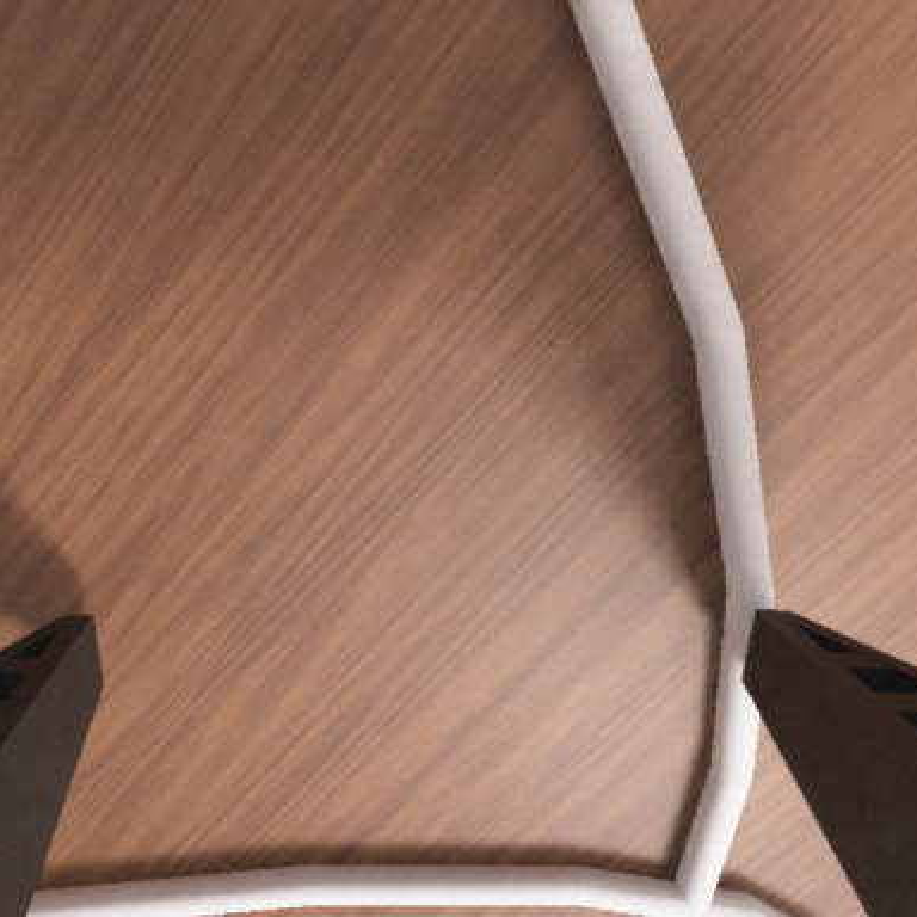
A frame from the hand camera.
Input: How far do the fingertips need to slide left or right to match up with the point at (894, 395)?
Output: 6.9 cm right.
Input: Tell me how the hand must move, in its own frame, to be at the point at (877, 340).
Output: 6.4 cm right / 4.7 cm up / 0.9 cm forward.
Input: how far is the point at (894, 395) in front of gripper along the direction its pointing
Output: 0.9 cm.
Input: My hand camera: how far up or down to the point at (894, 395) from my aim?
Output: 3.9 cm up.
